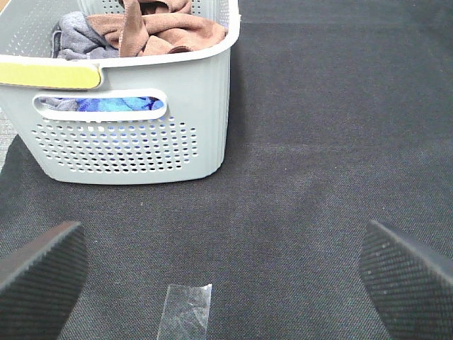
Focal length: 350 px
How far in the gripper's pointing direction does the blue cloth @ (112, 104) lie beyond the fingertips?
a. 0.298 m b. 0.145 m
a. 0.298 m
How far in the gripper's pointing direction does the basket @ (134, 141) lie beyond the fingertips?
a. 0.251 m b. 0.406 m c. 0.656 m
a. 0.251 m
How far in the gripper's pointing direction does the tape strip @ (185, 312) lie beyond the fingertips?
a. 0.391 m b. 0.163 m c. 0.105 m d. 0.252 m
b. 0.163 m
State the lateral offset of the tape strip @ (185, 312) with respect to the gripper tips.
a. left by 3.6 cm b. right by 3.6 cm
a. left by 3.6 cm
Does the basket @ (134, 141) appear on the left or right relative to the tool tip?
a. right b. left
b. left
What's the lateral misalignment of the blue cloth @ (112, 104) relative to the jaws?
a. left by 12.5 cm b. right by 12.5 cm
a. left by 12.5 cm
